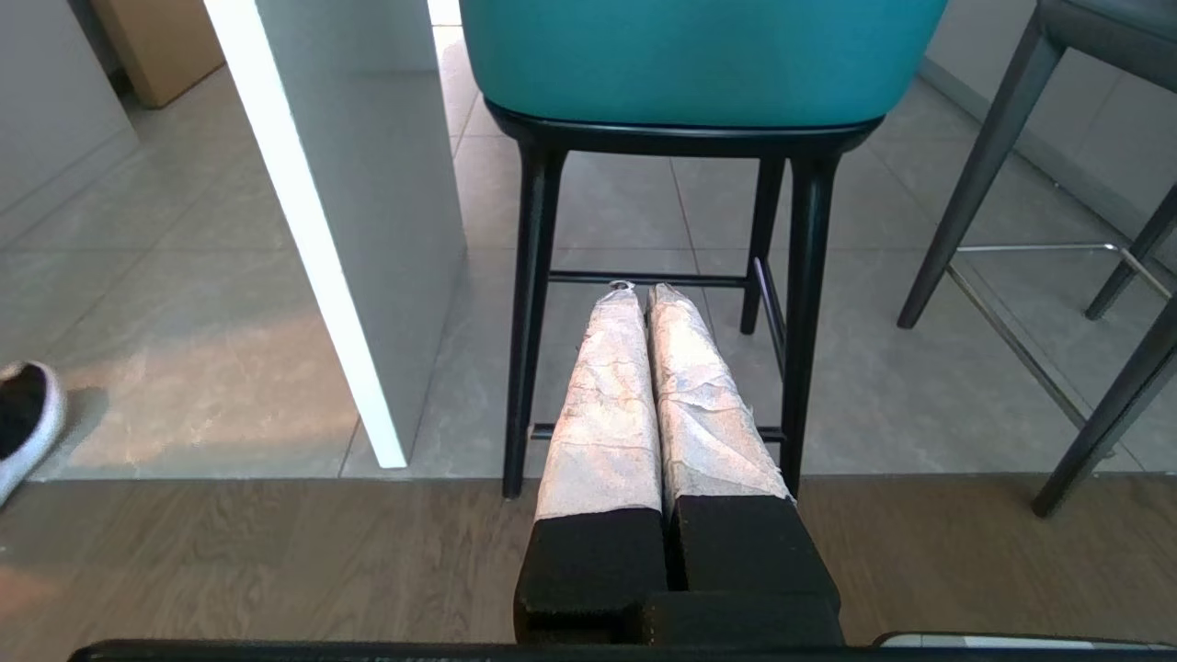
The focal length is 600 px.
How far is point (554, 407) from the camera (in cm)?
99.7
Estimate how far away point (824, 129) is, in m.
0.492
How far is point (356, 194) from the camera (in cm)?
67.7
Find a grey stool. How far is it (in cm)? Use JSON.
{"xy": [1122, 30], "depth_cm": 68.1}
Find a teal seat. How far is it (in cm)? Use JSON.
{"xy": [701, 62], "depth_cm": 43.6}
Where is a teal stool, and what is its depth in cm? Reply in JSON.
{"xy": [749, 79], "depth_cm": 44.6}
